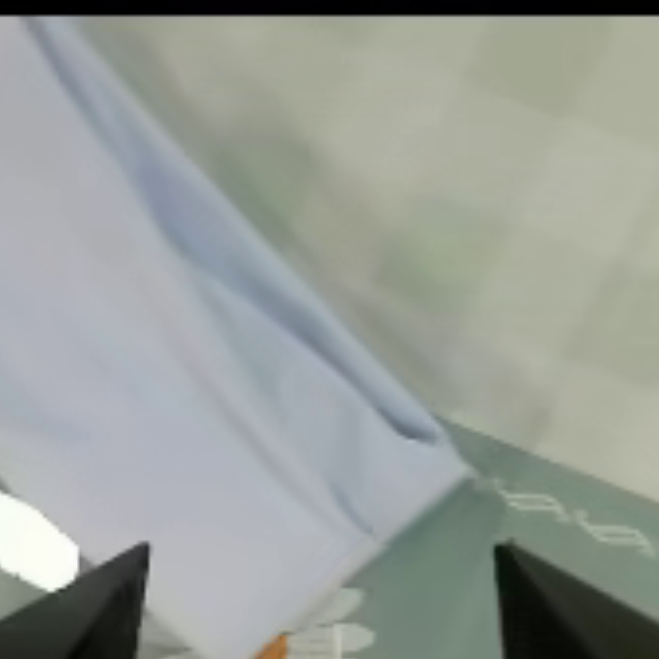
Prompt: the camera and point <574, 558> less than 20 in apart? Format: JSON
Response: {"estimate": true}

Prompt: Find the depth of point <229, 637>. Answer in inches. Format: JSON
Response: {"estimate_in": 15.2}

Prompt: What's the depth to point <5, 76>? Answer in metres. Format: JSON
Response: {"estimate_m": 0.369}

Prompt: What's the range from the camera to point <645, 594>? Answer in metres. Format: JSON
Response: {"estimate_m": 0.357}

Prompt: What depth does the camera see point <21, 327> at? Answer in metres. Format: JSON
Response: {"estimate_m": 0.383}

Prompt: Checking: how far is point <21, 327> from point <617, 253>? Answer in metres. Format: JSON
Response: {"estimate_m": 0.243}

